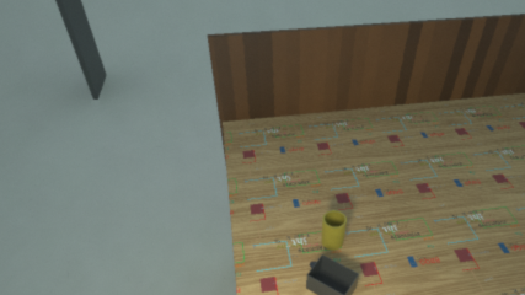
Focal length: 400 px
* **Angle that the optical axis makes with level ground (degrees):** 38
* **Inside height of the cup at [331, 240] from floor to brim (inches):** 3
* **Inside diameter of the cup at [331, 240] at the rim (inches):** 2
